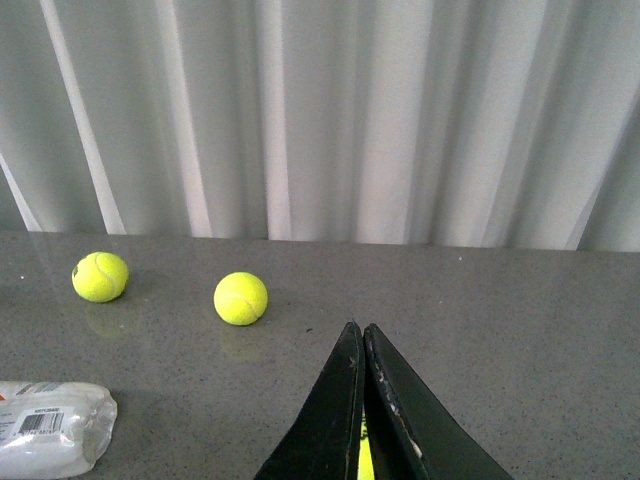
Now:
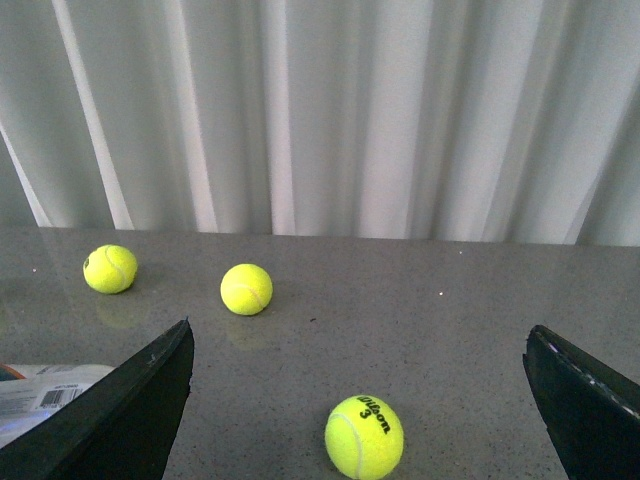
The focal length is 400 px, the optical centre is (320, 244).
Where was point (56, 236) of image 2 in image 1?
[46, 241]
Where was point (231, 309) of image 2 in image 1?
[225, 319]
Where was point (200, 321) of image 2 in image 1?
[193, 331]
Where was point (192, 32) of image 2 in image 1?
[185, 32]
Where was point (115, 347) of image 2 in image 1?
[104, 359]
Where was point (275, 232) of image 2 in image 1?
[271, 237]
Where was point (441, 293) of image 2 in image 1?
[441, 301]
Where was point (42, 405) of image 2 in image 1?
[21, 432]
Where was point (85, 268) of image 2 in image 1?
[74, 276]
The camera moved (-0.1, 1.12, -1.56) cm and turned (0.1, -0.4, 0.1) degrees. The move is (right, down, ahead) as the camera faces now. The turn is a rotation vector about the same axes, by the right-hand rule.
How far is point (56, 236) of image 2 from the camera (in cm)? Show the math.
Match in image 1: (46, 241)
Lens distortion: small
With the camera's turn undone = (46, 241) rotated by (-0.1, 0.4, -0.1) degrees = (50, 242)
Parallax in x = 50 - 56 = -6 px, too small to triangulate
Depth by eye ≈ 70.2 cm
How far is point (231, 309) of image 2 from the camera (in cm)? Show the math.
Match in image 1: (225, 319)
Lens distortion: small
With the camera's turn undone = (225, 319) rotated by (-0.1, 0.4, -0.1) degrees = (228, 320)
Parallax in y = 320 - 309 = 11 px
Pixels from centre = 320 - 244 = 76 px
Depth = (focal length * move down - pixels from centre * move ahead) / parallax = (400 * 1.12 - 76 * (-1.56)) / 11 = (448 - (-118.56)) / 11 = 566.56 / 11 = 51.5 cm
